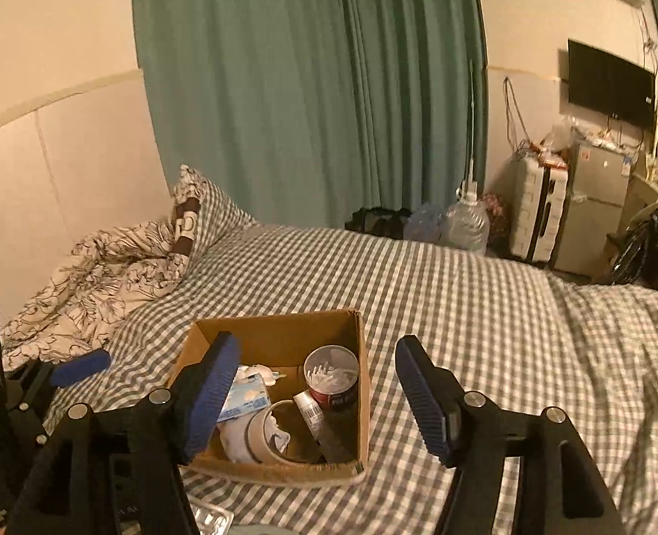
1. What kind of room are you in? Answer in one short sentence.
It looks like a bedroom, with a bed in front of a curtain.
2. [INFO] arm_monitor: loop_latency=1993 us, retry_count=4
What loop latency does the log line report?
1993 us
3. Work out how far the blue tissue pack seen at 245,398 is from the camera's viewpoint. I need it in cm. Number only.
30.3
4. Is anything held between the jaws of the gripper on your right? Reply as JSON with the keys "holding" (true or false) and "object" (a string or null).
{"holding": false, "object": null}
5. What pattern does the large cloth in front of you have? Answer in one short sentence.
It has a dark and white checked pattern.
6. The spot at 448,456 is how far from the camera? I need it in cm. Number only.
7.2
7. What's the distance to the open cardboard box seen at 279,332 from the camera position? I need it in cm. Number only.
37.1
